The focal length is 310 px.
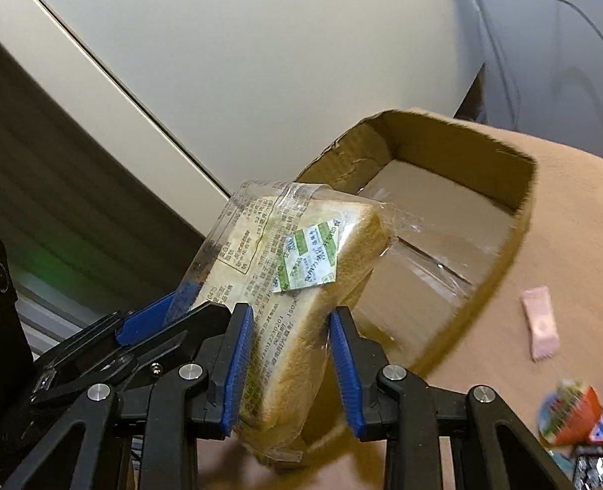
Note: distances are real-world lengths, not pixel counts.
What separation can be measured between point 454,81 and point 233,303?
54.5 centimetres

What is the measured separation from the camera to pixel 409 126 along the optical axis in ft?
0.807

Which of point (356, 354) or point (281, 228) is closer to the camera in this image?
point (356, 354)

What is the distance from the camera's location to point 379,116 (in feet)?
0.846

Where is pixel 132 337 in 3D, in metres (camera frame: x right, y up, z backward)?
(-0.089, -0.050, -0.139)

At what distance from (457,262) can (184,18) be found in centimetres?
27.4

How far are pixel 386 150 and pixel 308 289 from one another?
0.225m

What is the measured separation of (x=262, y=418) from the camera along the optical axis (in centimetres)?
9.9

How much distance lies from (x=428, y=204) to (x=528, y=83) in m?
0.557

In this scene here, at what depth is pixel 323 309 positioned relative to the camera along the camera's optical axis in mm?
108

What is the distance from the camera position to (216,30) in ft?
0.619

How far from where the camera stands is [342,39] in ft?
0.883

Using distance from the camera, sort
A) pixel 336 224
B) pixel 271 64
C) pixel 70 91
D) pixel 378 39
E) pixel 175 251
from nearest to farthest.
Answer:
pixel 336 224
pixel 70 91
pixel 271 64
pixel 378 39
pixel 175 251

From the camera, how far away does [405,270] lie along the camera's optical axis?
227 millimetres

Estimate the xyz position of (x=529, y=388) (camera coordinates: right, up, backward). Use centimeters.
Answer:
(14.4, -9.1, -13.6)

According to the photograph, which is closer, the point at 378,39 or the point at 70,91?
the point at 70,91

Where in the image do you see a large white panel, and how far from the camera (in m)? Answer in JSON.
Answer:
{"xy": [235, 46], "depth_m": 0.205}

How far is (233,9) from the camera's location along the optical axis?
0.189 meters
